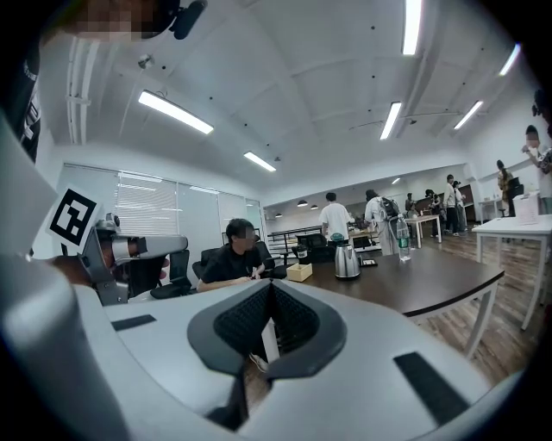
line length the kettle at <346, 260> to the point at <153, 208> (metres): 2.91
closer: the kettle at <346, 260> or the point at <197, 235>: kettle at <346, 260>
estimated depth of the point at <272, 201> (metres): 4.94
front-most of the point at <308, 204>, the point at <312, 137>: point at <312, 137>
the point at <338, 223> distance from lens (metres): 2.15
